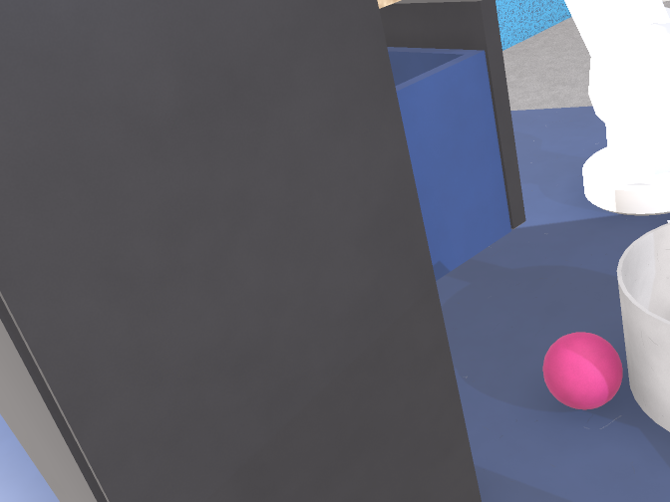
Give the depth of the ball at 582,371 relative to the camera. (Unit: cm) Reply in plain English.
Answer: From the viewpoint of this photo, the ball at 582,371 is 52.2 centimetres away.
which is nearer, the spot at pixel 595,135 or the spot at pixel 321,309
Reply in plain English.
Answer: In this photo, of the spot at pixel 595,135 and the spot at pixel 321,309, the one closer to the camera is the spot at pixel 321,309.
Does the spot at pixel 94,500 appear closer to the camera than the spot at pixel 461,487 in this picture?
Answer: Yes
